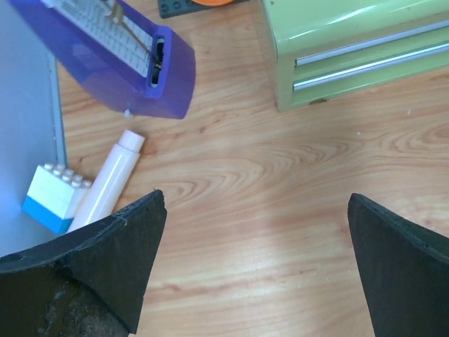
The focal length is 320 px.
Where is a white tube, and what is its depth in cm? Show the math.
Location: (110, 179)
Edge pixels: (96, 179), (121, 193)
Size in the image = √((121 − 96)² + (193 − 179)²) = 29 px
Physical size ≈ 3.2 cm
Distance from the camera = focal length × physical size ÷ size in the image = 320 × 3.2 ÷ 29 = 35.3 cm
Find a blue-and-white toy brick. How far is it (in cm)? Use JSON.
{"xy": [53, 197], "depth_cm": 36.4}
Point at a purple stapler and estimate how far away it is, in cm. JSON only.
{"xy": [109, 50], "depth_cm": 27.6}
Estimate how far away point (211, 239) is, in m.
0.378
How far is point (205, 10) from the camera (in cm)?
41.1
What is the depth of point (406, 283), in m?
0.092
